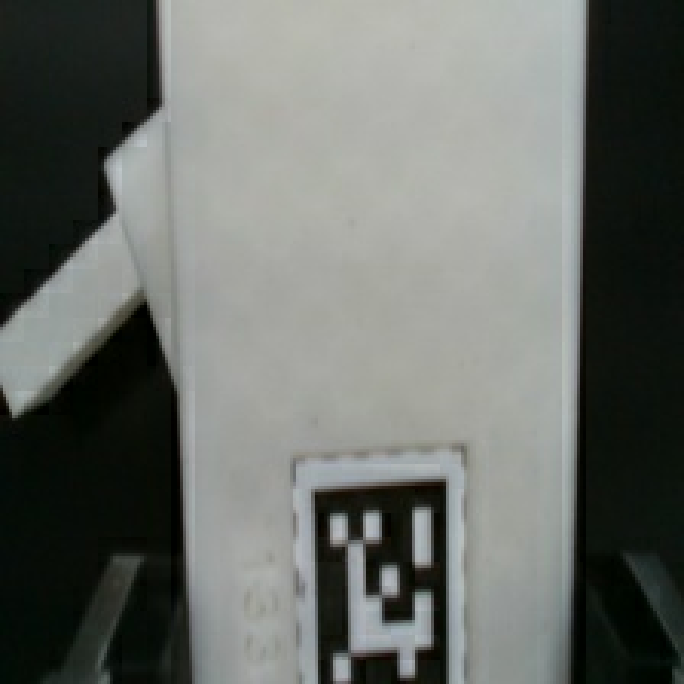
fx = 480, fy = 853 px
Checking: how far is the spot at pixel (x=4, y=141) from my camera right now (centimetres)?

About 22.5 centimeters from the camera.

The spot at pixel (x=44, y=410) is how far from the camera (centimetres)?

23.1 centimeters, roughly.

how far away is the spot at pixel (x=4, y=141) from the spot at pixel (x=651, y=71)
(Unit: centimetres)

My estimate is 31.9 centimeters.

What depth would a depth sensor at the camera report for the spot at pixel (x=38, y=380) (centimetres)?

20.2 centimeters or so.

